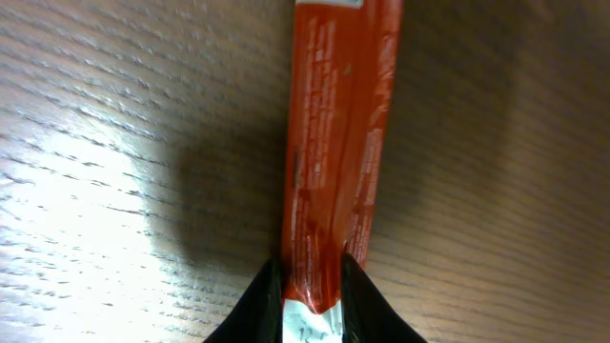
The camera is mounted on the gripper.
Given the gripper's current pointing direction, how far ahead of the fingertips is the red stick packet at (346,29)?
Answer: About 1 centimetre.
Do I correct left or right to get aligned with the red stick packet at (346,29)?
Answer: That's right.
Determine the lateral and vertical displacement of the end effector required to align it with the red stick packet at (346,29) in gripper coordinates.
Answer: It's 1.1 cm to the right and 7.1 cm up in the gripper's frame.
